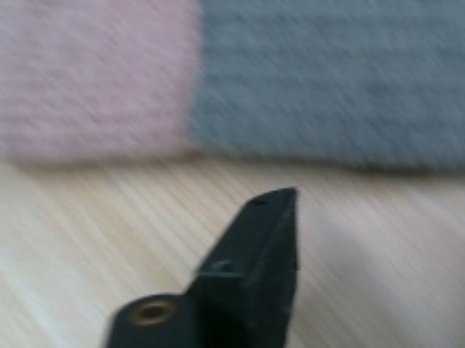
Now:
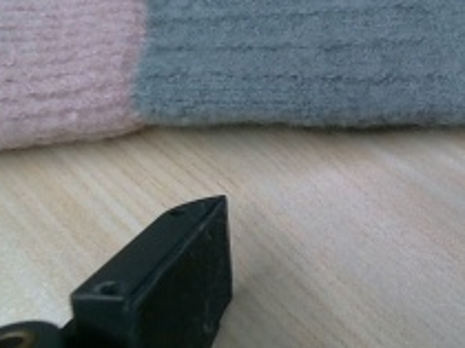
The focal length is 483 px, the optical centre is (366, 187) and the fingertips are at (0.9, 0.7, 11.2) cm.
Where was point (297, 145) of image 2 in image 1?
[339, 183]
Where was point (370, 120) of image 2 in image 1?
[410, 164]
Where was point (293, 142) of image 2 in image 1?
[336, 180]
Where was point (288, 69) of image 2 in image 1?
[335, 108]
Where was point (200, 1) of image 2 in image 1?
[252, 32]
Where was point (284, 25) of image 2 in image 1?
[332, 62]
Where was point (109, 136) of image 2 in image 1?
[161, 161]
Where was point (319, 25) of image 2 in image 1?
[365, 64]
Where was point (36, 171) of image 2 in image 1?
[88, 190]
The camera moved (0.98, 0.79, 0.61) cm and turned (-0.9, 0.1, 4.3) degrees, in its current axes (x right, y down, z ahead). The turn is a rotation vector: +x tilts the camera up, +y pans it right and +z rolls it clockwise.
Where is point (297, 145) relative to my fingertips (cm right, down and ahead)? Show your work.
Same point in image 1: (339, 183)
Lens distortion: small
Corrected for the turn = (339, 183) rotated by (0.9, -0.1, -4.3) degrees = (338, 177)
Parallax in x = 338 - 297 = 41 px
Pixels from centre = 338 - 366 = -28 px
Depth = (focal length * move right - pixels from centre * move ahead) / parallax = (483 * 0.98 - (-28) * 0.61) / 41 = (473.34 - (-17.08)) / 41 = 490.42 / 41 = 12.0 cm
Right of the camera = (x - centre x) * depth / focal length = (297 - 366) * 12.0 / 483 = -1.7 cm
Down from the camera = (y - centre y) * depth / focal length = (145 - 187) * 12.0 / 483 = -1.0 cm
Offset = (right, down, depth) - fingertips = (-1.7, -1.0, 12.0) - (0.9, 0.7, 11.2) = (-2.6, -1.7, 0.8) cm
Between the fingers? maybe
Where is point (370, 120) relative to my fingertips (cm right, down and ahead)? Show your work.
Same point in image 1: (410, 164)
Lens distortion: small
Corrected for the turn = (410, 164) rotated by (0.9, -0.1, -4.3) degrees = (407, 153)
Parallax in x = 407 - 370 = 37 px
Pixels from centre = 407 - 366 = 41 px
Depth = (focal length * move right - pixels from centre * move ahead) / parallax = (483 * 0.98 - 41 * 0.61) / 37 = (473.34 - 25.01) / 37 = 448.33 / 37 = 12.1 cm
Right of the camera = (x - centre x) * depth / focal length = (370 - 366) * 12.1 / 483 = 0.1 cm
Down from the camera = (y - centre y) * depth / focal length = (120 - 187) * 12.1 / 483 = -1.7 cm
Offset = (right, down, depth) - fingertips = (0.1, -1.7, 12.1) - (0.9, 0.7, 11.2) = (-0.8, -2.4, 0.9) cm
Between the fingers? no
